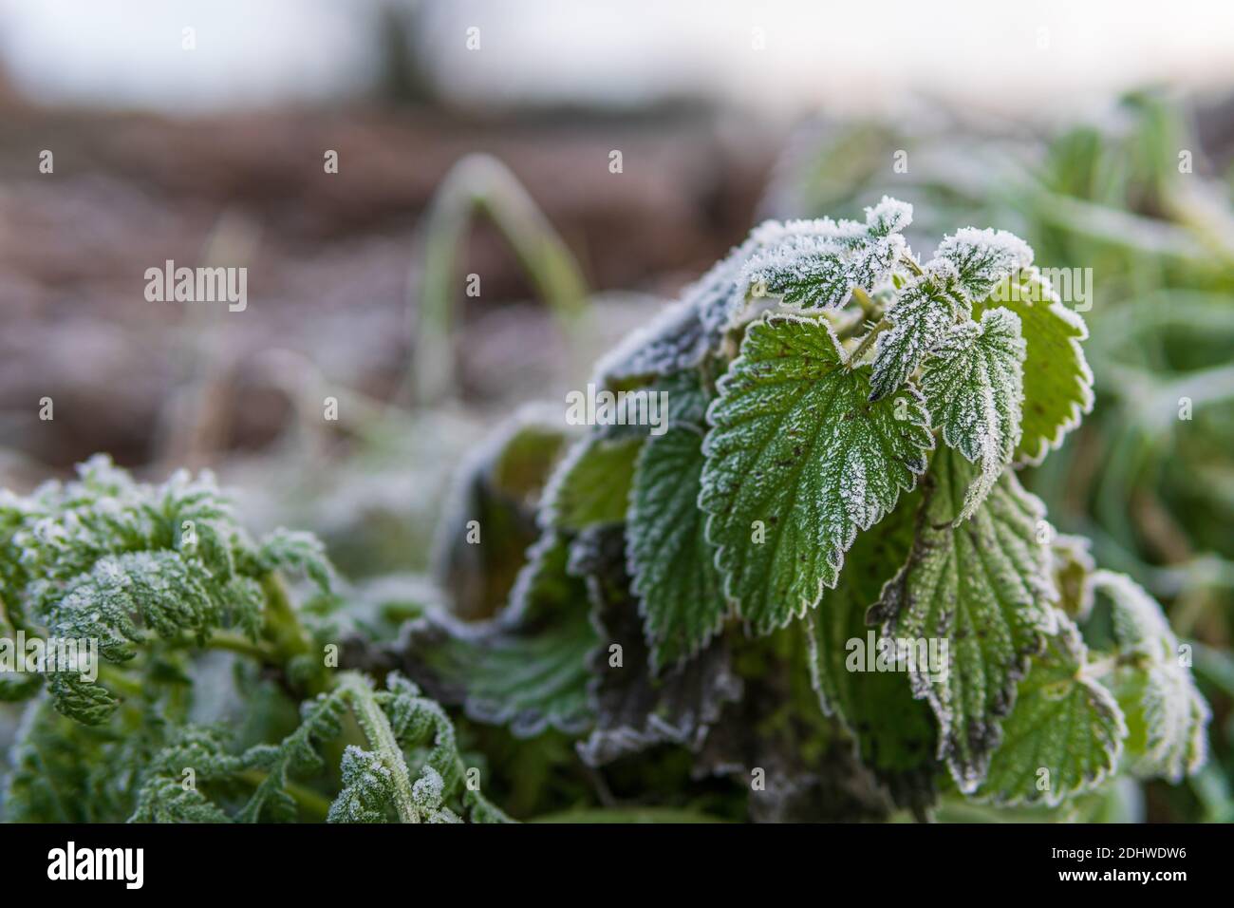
Q1. What does the green stem @ (382,742) measure across? [m]
A1. 0.004 metres

Q2. Give the depth of the green stem @ (382,742) relative to the camera.
(1) 0.265 metres
(2) 0.154 metres
A2. 1

